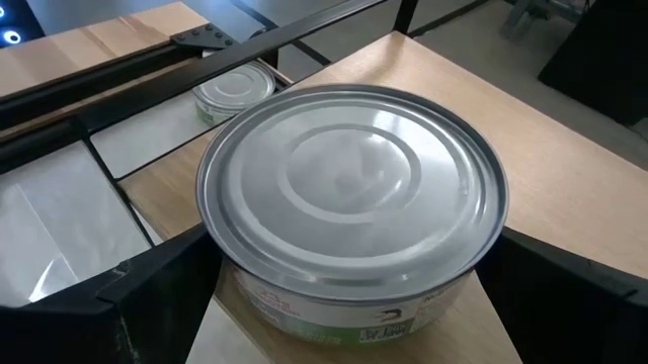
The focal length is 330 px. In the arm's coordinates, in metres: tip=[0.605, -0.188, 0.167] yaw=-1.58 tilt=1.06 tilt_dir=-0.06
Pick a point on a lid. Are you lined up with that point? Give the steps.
Lid: pixel (352, 197)
Going straight down, the gripper lands at: (353, 237)
Gap right in the picture ≈ -0.003 m
Gap up in the picture ≈ 0.003 m
Picture right, in the arm's axes = (cos(yaw), sin(yaw)) = (cos(-1.58), sin(-1.58)) = (-0.009, -1.000)
Picture up, in the arm's axes = (-sin(yaw), cos(yaw)) = (1.000, -0.009)
Move = gap right × picture right + gap up × picture up = -0.003 × (-0.009, -1.000) + 0.003 × (1.000, -0.009) = (0.003, 0.003) m
Target = tip + move = (0.605, -0.188) + (0.003, 0.003) = (0.608, -0.185) m
Length of the move = √(0.003² + 0.003²) = 0.004 m
Lined up (within 0.02 m)? 0.004 < 0.02, so yes
